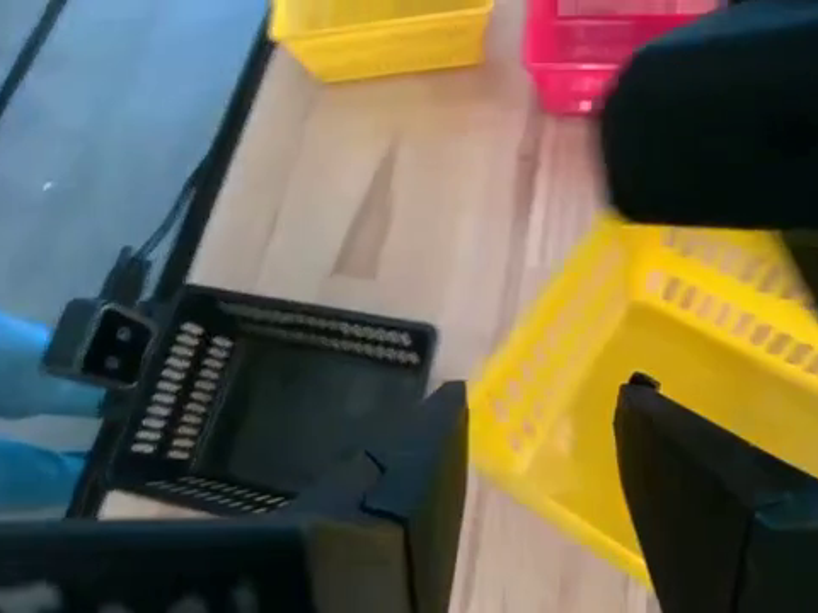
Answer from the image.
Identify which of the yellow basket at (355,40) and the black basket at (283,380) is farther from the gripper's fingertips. yellow basket
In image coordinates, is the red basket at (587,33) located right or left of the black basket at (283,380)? right
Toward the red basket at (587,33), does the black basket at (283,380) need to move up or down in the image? up
